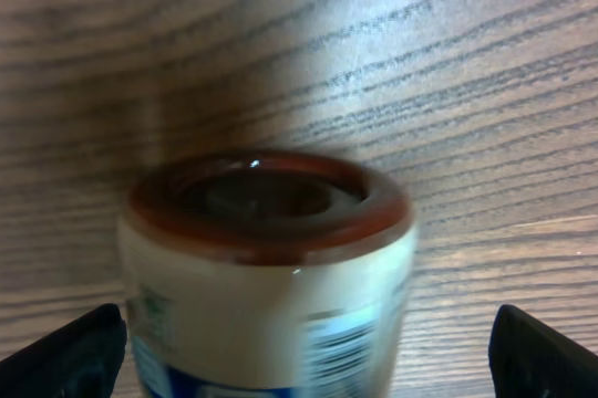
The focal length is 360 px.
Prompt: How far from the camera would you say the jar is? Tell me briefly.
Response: Roughly 7.3 centimetres from the viewpoint.

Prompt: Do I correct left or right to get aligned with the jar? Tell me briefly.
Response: Going by the photo, left.

